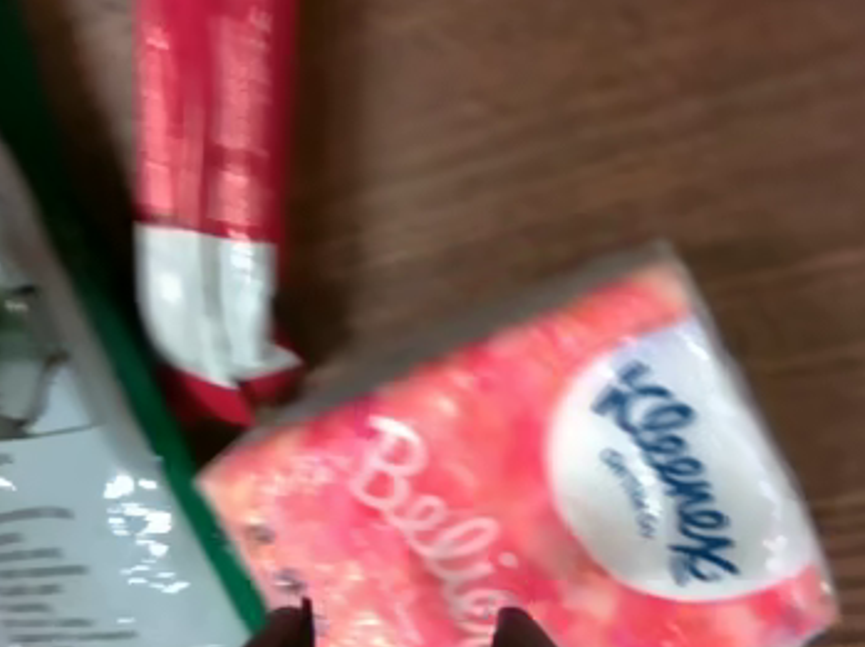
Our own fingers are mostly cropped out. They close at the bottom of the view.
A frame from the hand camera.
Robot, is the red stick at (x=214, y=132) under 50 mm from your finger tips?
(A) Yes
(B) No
(B) No

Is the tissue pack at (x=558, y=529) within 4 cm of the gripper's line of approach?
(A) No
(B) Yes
(B) Yes

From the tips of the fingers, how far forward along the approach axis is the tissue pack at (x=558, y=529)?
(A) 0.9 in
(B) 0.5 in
(B) 0.5 in

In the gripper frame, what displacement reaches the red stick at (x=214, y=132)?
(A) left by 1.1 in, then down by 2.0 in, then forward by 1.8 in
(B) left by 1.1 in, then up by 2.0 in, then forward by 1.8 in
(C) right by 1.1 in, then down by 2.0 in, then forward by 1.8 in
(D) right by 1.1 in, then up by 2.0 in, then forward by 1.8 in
(B) left by 1.1 in, then up by 2.0 in, then forward by 1.8 in

